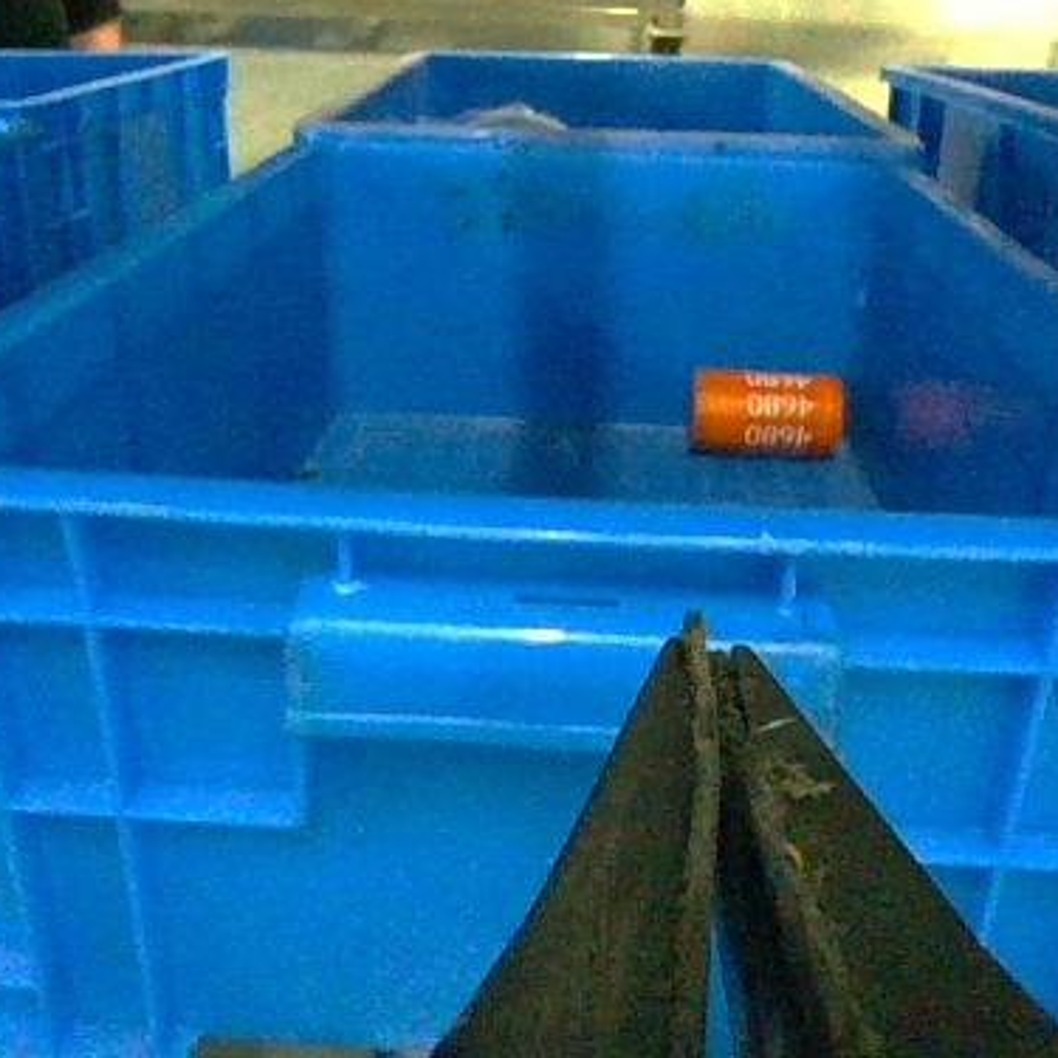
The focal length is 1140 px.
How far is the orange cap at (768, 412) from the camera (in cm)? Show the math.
Actual span ≈ 7.9 cm
Edges: (693, 409), (845, 417)
Span in pixels = √((845 - 693)² + (417 - 409)²) = 152 px
Distance from the camera = focal length · actual span / span in pixels = 1140 · 7.9 / 152 = 59.2 cm
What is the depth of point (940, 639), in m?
0.218
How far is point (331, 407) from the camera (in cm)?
62.3
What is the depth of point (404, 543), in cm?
21.0
